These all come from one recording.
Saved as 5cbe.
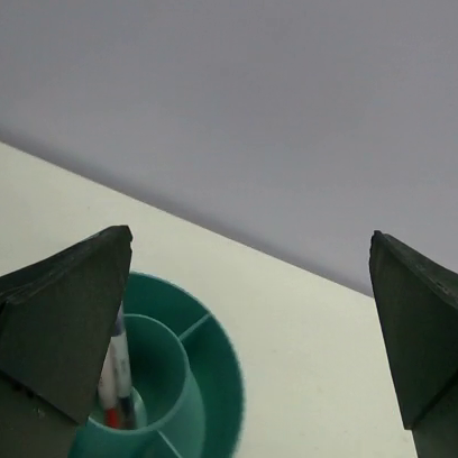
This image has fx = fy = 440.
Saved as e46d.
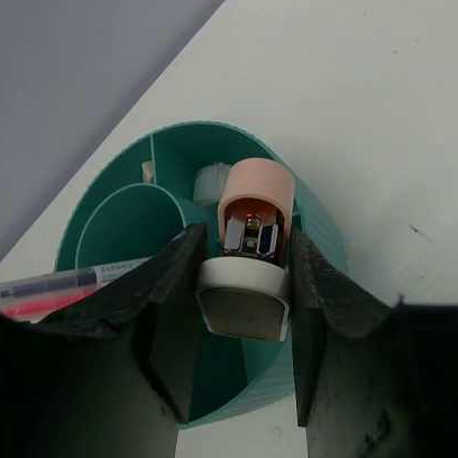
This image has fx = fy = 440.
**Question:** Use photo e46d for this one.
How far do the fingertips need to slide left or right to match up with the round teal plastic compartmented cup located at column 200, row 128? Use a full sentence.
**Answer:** I need to move sideways to line up with the round teal plastic compartmented cup located at column 200, row 128, and the move is 2.9 centimeters left.

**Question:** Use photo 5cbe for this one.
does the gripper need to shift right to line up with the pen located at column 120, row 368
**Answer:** No

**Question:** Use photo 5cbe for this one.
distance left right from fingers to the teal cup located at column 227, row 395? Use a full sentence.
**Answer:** For the fingers to line up with the teal cup located at column 227, row 395, the hand should shift 1.8 centimeters left.

